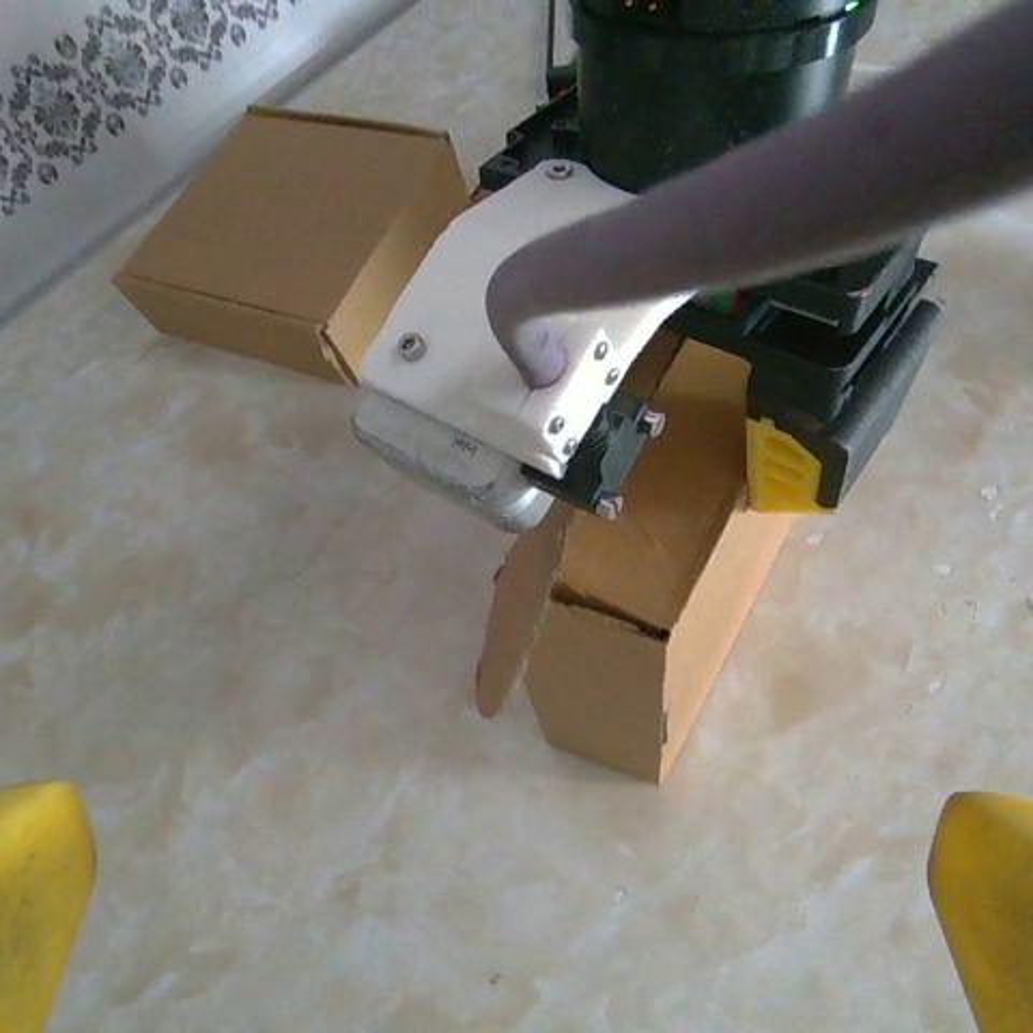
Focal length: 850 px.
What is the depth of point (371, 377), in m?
0.169
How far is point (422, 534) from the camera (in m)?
0.425
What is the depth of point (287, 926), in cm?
34.1
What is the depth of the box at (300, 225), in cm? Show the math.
True size ≈ 16.3 cm
Opposite edges: (223, 347), (368, 120)
Apparent size = √((368 - 223)² + (347 - 120)²) = 269 px
Depth = focal length · true size / apparent size = 850 · 16.3 / 269 = 51.5 cm
